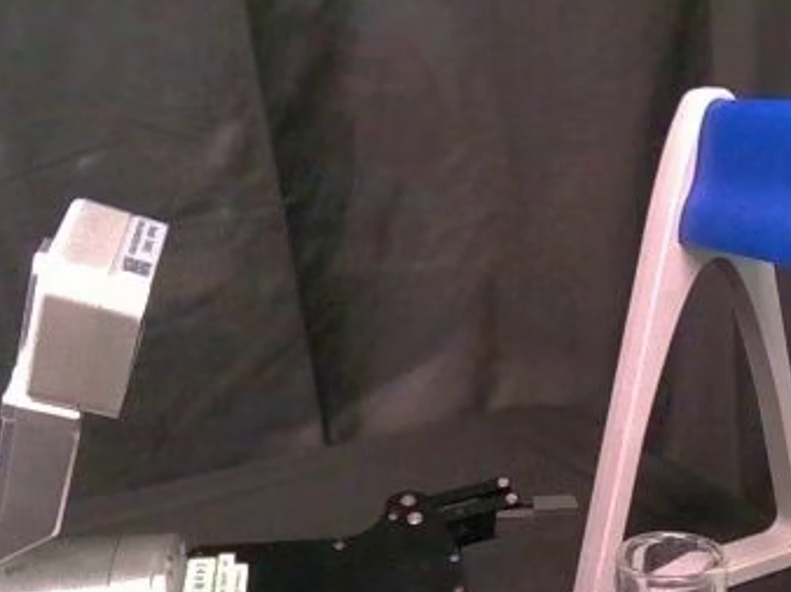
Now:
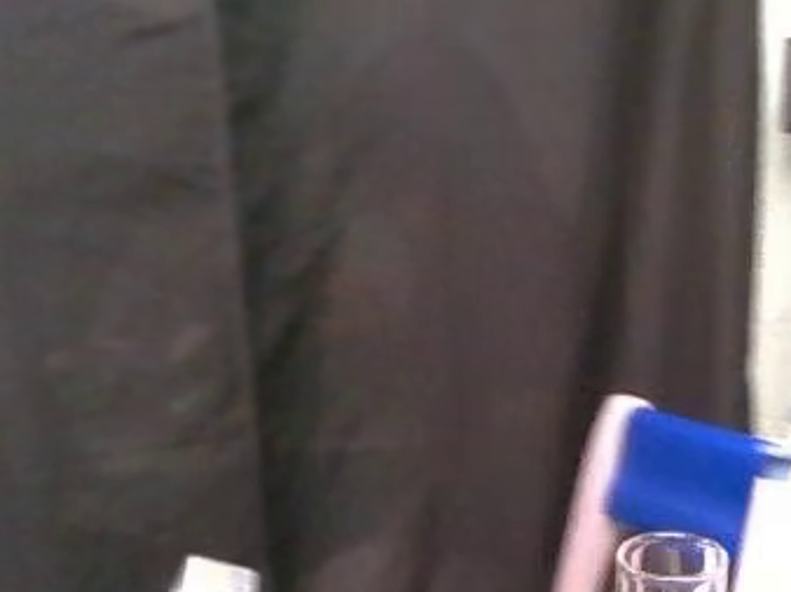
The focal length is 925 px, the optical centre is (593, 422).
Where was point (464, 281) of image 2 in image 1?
[513, 19]
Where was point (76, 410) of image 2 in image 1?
[69, 169]
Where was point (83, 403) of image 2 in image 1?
[76, 161]
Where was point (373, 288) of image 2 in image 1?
[404, 26]
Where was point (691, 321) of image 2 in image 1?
[786, 68]
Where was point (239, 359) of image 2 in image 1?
[252, 110]
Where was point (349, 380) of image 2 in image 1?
[384, 140]
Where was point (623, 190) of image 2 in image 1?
out of view
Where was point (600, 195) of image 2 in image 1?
out of view
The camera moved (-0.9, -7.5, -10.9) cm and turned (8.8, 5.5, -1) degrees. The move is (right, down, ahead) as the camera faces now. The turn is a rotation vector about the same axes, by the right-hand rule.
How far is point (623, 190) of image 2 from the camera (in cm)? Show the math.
Same point in image 1: out of view, so can't triangulate
Depth by eye ≈ 92.7 cm
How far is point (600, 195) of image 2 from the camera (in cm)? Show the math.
Same point in image 1: out of view, so can't triangulate
Depth by eye ≈ 91.4 cm
